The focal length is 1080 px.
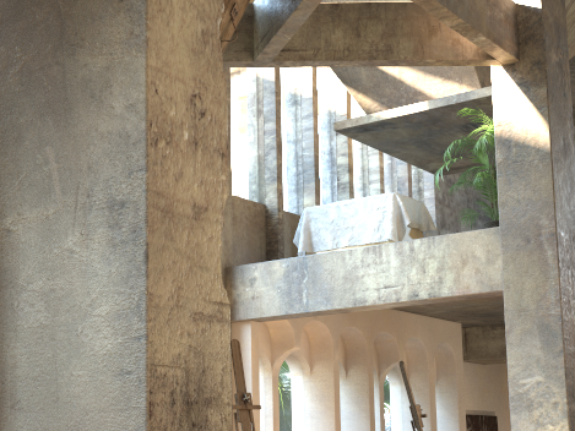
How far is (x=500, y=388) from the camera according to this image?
816 inches

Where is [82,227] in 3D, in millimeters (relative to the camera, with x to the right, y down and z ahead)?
(-997, 58, 5217)

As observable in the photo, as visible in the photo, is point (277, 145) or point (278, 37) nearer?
point (278, 37)

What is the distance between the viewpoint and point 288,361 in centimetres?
5201

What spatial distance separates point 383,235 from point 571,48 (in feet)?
20.3

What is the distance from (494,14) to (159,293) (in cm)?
724

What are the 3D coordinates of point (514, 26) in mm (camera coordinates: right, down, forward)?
(2401, -1999, 11659)

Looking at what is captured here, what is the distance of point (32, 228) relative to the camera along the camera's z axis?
543 cm

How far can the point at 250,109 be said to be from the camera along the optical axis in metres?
52.8

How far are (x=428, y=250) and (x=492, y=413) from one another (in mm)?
8896

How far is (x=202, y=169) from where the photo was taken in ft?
17.7

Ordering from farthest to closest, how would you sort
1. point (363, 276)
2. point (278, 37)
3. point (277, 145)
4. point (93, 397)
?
1. point (277, 145)
2. point (363, 276)
3. point (278, 37)
4. point (93, 397)

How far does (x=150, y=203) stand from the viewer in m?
5.01

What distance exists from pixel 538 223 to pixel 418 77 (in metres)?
4.43

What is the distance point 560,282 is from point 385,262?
230 cm

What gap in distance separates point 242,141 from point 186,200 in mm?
28845

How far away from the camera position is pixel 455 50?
38.0 ft

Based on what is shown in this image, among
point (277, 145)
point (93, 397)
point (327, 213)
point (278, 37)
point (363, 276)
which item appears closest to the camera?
point (93, 397)

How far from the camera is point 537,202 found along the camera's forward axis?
443 inches

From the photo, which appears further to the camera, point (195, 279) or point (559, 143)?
point (559, 143)

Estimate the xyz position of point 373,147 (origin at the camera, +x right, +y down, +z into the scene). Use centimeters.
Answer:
(128, -101, 1631)

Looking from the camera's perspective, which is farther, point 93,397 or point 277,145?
point 277,145

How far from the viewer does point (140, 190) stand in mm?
5038
